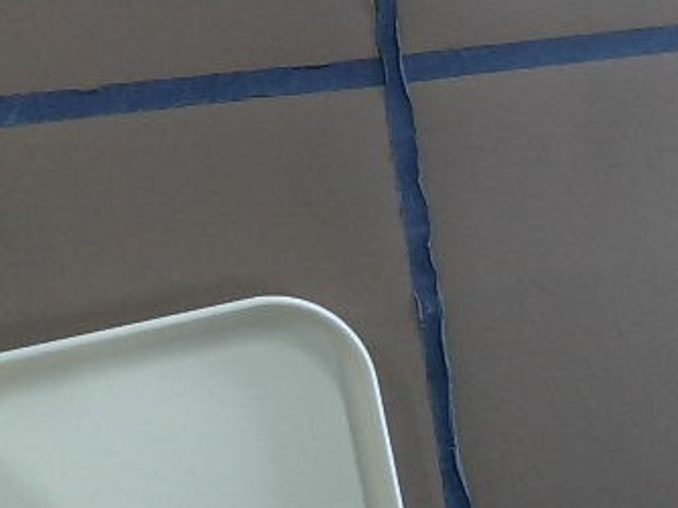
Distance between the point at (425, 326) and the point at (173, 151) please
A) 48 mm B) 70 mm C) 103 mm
C
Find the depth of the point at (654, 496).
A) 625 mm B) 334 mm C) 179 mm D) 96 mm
B
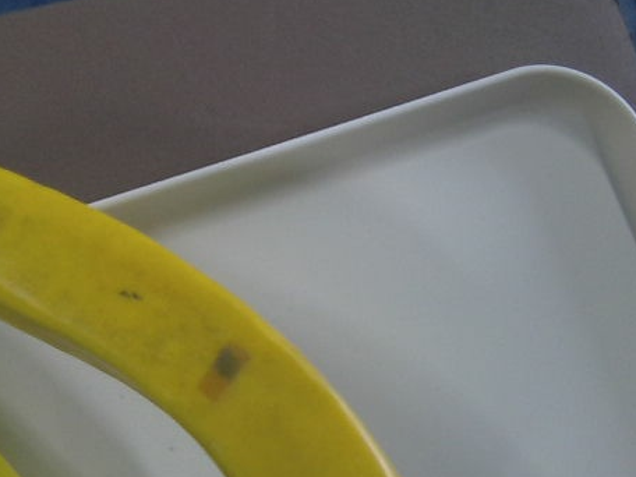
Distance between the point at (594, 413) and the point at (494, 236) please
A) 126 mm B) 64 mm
B
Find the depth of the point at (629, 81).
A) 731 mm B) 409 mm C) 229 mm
C
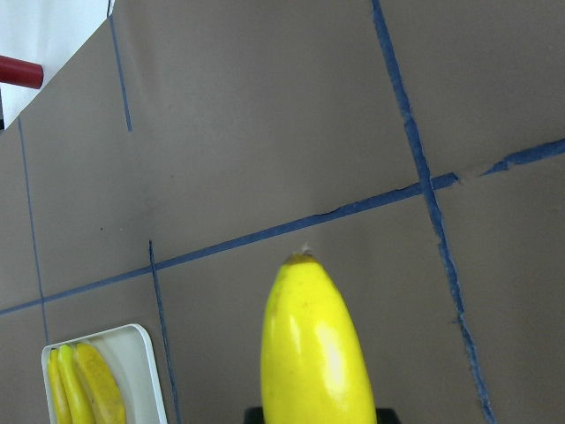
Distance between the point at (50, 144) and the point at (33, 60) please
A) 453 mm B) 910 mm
A
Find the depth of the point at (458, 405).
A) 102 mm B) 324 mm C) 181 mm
B
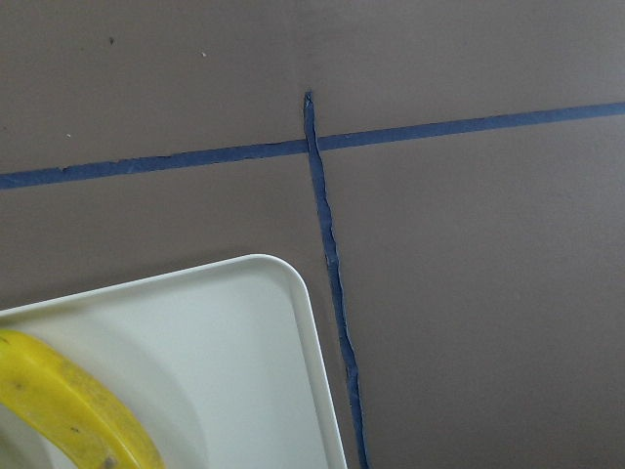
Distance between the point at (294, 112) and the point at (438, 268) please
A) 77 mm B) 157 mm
B
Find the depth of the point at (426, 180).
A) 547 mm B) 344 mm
B
